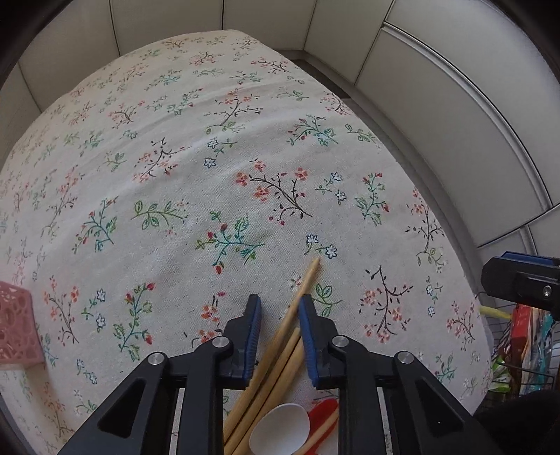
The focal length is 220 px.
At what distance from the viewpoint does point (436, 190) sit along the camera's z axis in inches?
22.93

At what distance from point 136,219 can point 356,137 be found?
20.9 centimetres

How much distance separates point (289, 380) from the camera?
114mm

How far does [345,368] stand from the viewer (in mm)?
65

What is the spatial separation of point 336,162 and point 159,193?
0.15 m

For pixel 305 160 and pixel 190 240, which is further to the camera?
pixel 305 160

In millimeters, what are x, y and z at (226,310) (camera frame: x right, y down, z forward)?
(-33, 39, 124)

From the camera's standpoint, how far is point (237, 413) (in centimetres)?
10.0

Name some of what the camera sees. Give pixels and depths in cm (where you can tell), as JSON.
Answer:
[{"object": "tabletop", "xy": [224, 182], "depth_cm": 15.0}, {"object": "white plastic spoon", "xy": [282, 434]}, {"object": "red plastic spoon", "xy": [324, 415], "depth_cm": 10.5}, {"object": "pink perforated plastic basket", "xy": [16, 326]}]

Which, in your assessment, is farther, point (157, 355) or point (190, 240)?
point (190, 240)

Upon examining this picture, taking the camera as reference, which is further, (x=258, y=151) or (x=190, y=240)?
(x=258, y=151)

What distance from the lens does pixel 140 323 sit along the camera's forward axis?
112mm

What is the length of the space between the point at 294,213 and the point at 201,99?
0.554ft

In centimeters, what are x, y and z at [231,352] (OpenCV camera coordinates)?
(-1.9, 4.1, 7.4)

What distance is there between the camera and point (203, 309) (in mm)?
122

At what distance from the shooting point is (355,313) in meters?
0.14

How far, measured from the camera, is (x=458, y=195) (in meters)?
0.49

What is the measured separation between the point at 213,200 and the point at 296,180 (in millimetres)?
64
